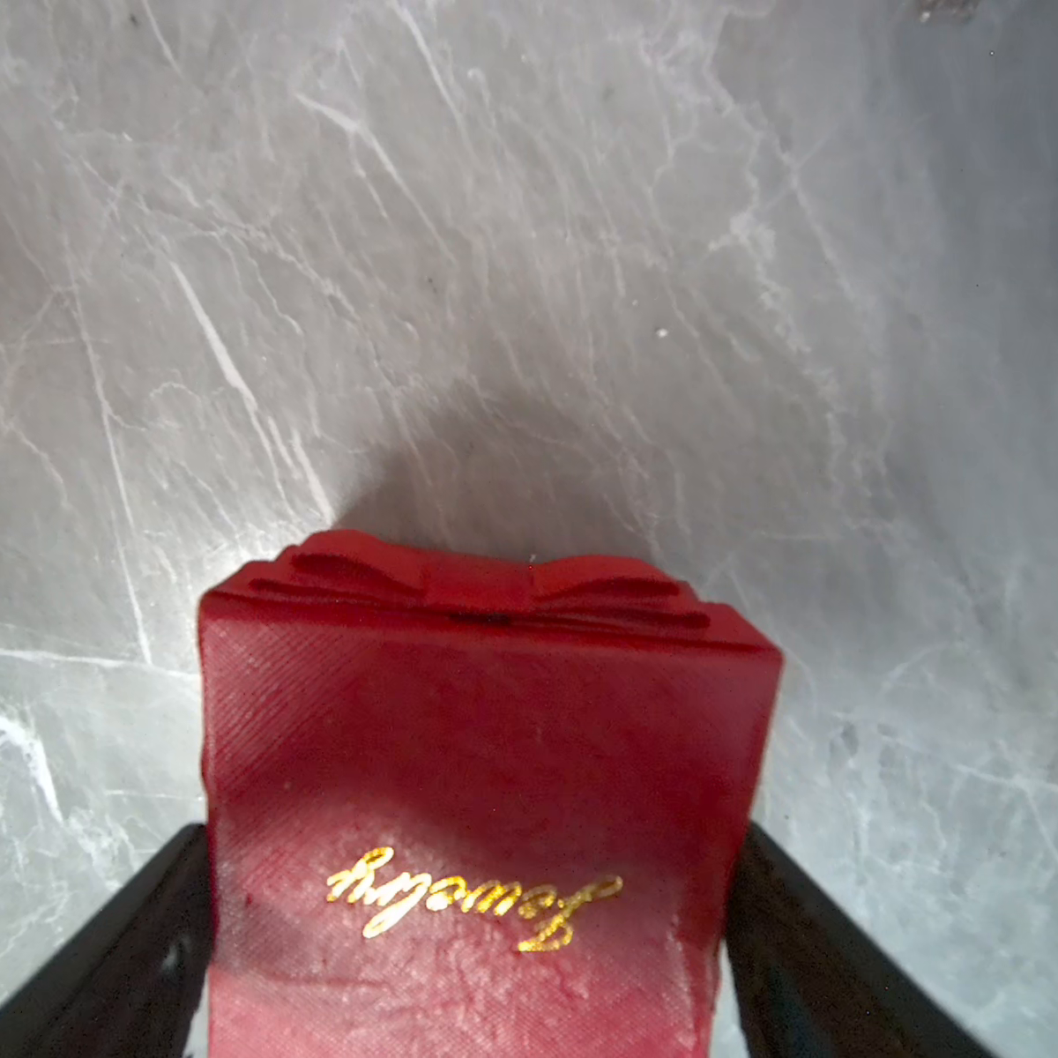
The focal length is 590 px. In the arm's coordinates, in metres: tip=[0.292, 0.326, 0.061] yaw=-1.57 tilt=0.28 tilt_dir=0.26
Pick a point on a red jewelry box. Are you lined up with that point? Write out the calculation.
Red jewelry box: pixel (483, 736)
Spot straight below the gripper: (472, 854)
Error right in the image: about 0.002 m
Error up in the image: about 0.021 m
Image right, in the arm's axes = (cos(yaw), sin(yaw)) = (cos(-1.57), sin(-1.57)) = (0.001, -1.000)
Image up, in the arm's axes = (-sin(yaw), cos(yaw)) = (1.000, 0.001)
Move = error right * image right + error up * image up = 0.002 * (0.001, -1.000) + 0.021 * (1.000, 0.001) = (0.021, -0.002) m
Goal = tip + move = (0.292, 0.326) + (0.021, -0.002) = (0.313, 0.324) m
Length of the move = sqrt(0.021^2 + (-0.002)^2) = 0.021 m
Lined up (within 0.02 m)? 0.021 >= 0.02, so no
